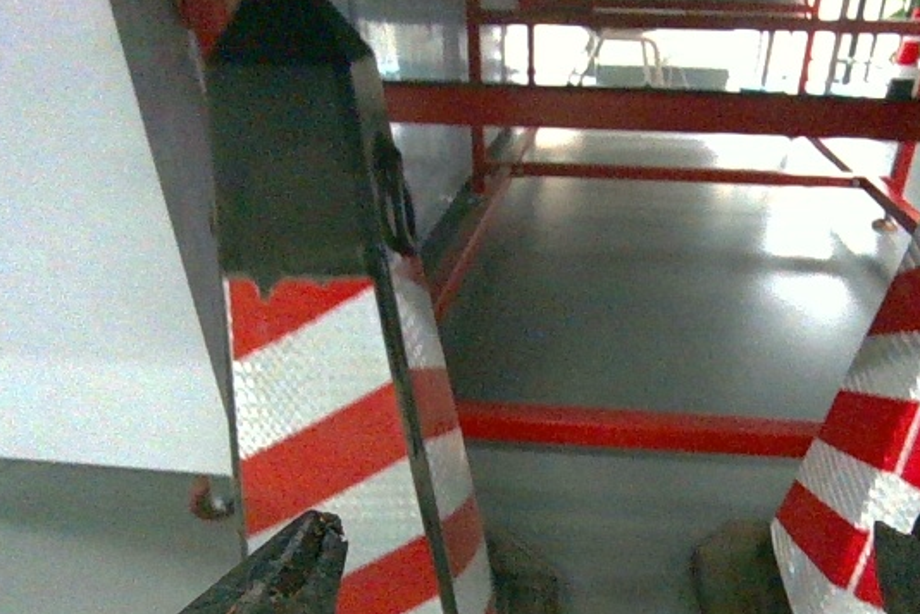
fingertip-to-red-and-white striped cone at [331, 404] distance ... 40 cm
